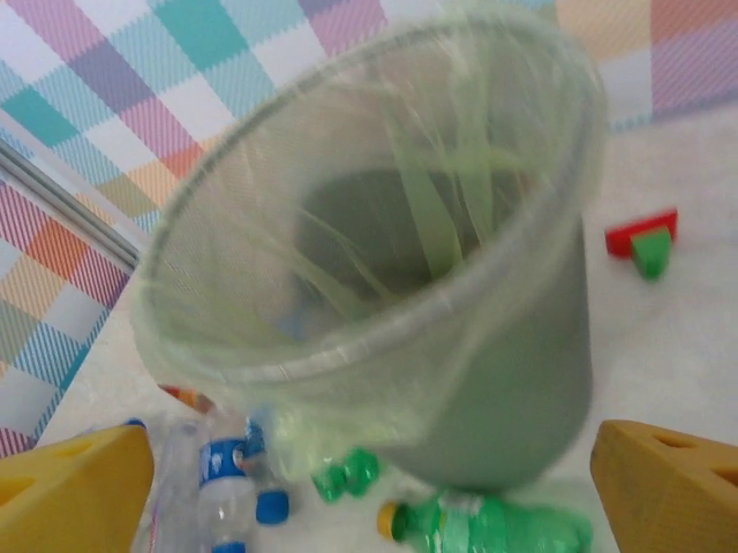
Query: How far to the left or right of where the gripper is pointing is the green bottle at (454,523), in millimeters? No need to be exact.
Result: right by 62 mm
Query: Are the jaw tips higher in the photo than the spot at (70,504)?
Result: yes
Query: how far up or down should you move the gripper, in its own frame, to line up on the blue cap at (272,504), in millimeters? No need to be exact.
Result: down by 296 mm
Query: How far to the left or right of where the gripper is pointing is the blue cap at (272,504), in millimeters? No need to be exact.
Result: left by 86 mm
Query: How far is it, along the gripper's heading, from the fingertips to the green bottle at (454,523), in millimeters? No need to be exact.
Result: 141 mm
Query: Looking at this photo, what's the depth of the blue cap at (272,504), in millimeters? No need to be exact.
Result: 413 mm
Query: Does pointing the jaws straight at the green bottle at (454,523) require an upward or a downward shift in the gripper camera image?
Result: down
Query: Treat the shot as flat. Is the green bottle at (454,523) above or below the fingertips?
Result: below
